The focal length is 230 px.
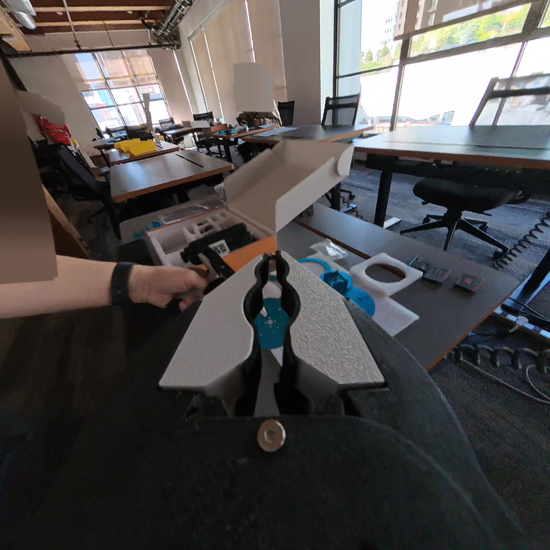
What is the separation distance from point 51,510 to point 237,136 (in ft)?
11.10

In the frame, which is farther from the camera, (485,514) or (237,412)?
(237,412)

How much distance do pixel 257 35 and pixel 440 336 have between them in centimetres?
649.1

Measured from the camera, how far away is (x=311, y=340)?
7.7 centimetres

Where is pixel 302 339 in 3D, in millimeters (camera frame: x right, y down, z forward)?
(9, 22, 78)

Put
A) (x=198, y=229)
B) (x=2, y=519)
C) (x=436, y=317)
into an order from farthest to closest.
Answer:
(x=198, y=229) → (x=436, y=317) → (x=2, y=519)

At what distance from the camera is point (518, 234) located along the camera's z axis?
1777mm

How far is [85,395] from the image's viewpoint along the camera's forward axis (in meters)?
1.17

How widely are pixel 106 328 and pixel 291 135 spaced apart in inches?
88.90

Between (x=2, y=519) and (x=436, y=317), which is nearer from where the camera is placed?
(x=2, y=519)

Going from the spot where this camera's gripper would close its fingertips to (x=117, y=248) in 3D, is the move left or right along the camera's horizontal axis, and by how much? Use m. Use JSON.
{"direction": "left", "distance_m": 0.566}

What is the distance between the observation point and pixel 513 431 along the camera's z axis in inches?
33.38

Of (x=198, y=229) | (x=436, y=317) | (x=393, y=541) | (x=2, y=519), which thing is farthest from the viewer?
(x=198, y=229)

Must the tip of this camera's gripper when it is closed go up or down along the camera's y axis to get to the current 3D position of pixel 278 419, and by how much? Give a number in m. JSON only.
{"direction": "down", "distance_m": 0.046}

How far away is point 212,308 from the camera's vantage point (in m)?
0.09

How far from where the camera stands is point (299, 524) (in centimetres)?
3.9

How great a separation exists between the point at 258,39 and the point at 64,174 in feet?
15.70

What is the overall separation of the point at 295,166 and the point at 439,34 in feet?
11.15

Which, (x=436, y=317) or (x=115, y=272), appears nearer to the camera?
(x=115, y=272)

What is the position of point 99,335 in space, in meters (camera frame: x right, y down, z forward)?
(-1.139, 0.393, 1.495)

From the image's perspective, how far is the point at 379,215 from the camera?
1.95 m

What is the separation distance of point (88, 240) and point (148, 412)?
3.52 meters

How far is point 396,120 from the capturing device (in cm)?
333.8

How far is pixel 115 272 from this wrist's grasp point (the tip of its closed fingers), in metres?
0.32

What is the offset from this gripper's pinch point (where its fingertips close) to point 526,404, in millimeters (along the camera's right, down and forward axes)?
(995, 522, 757)

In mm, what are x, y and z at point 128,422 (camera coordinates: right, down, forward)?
(-36, 36, 56)

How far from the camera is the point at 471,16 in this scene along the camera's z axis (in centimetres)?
221.0
